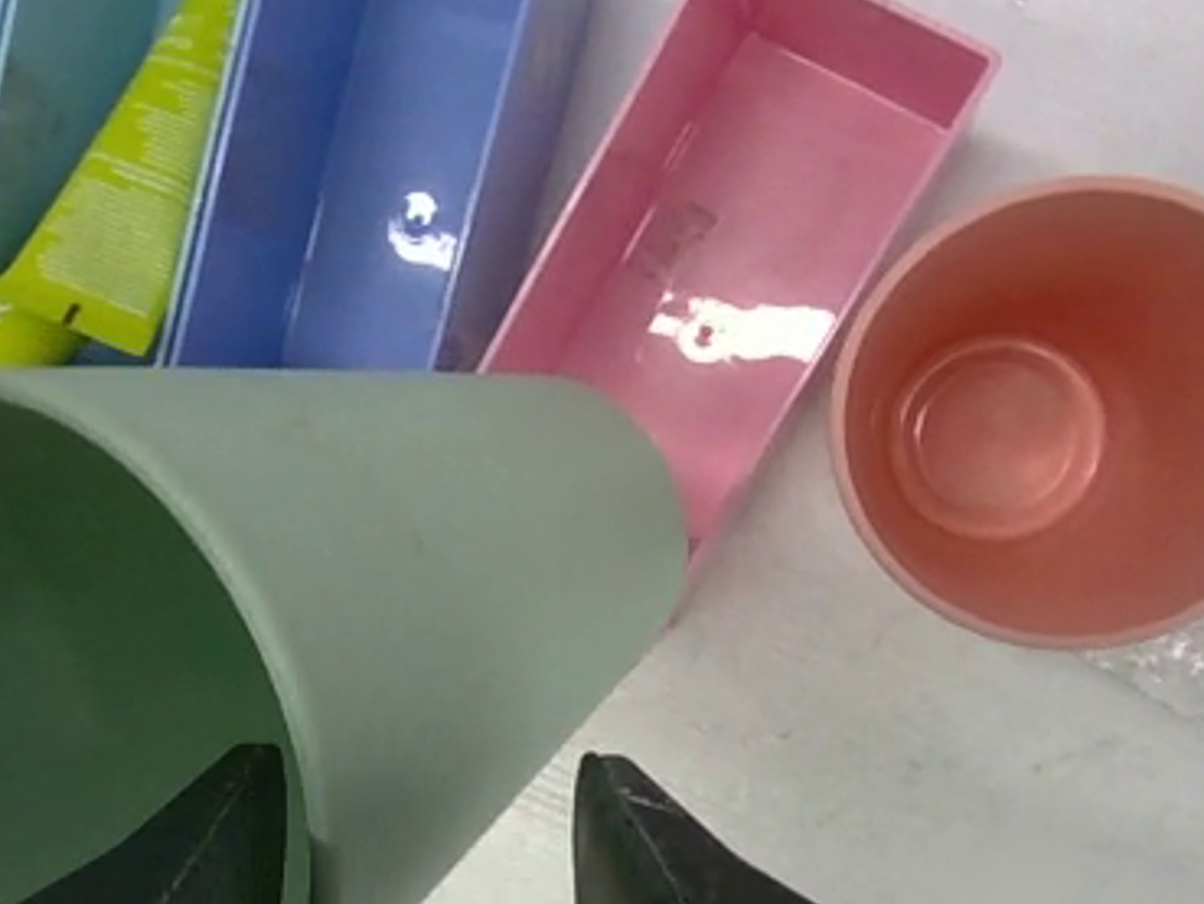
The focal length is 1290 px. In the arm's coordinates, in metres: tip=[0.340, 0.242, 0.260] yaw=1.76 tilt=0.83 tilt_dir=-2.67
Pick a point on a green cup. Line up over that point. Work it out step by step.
Green cup: at (396, 576)
Going straight down, the gripper lands at: (424, 774)
Offset right in the image ≈ -0.001 m
Offset up in the image ≈ 0.024 m
Image right, in the arm's axes = (cos(yaw), sin(yaw)) = (cos(1.76), sin(1.76)) = (-0.188, 0.982)
Image up, in the arm's axes = (-sin(yaw), cos(yaw)) = (-0.982, -0.188)
Move = offset right × image right + offset up × image up = -0.001 × (-0.188, 0.982) + 0.024 × (-0.982, -0.188) = (-0.023, -0.005) m
Goal = tip + move = (0.340, 0.242) + (-0.023, -0.005) = (0.317, 0.237) m
Length of the move = √((-0.023)² + (-0.005)²) = 0.024 m
Lined up to begin with (within 0.02 m)? 0.024 ≥ 0.02, so no
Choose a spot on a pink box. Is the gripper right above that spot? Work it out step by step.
Pink box: at (794, 112)
Going straight down, the gripper lands at: (424, 774)
Offset right in the image ≈ 0.030 m
Offset up in the image ≈ 0.144 m
Image right, in the arm's axes = (cos(yaw), sin(yaw)) = (cos(1.76), sin(1.76)) = (-0.188, 0.982)
Image up, in the arm's axes = (-sin(yaw), cos(yaw)) = (-0.982, -0.188)
Move = offset right × image right + offset up × image up = 0.030 × (-0.188, 0.982) + 0.144 × (-0.982, -0.188) = (-0.147, 0.002) m
Goal = tip + move = (0.340, 0.242) + (-0.147, 0.002) = (0.193, 0.244) m
Length of the move = √((-0.147)² + 0.002²) = 0.147 m
Lined up (within 0.02 m)? 0.147 ≥ 0.02, so no
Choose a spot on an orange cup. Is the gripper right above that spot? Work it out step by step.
Orange cup: at (1084, 386)
Going straight down, the gripper lands at: (424, 774)
Offset right in the image ≈ 0.108 m
Offset up in the image ≈ 0.065 m
Image right, in the arm's axes = (cos(yaw), sin(yaw)) = (cos(1.76), sin(1.76)) = (-0.188, 0.982)
Image up, in the arm's axes = (-sin(yaw), cos(yaw)) = (-0.982, -0.188)
Move = offset right × image right + offset up × image up = 0.108 × (-0.188, 0.982) + 0.065 × (-0.982, -0.188) = (-0.084, 0.094) m
Goal = tip + move = (0.340, 0.242) + (-0.084, 0.094) = (0.256, 0.336) m
Length of the move = √((-0.084)² + 0.094²) = 0.126 m
Lined up (within 0.02 m)? 0.126 ≥ 0.02, so no
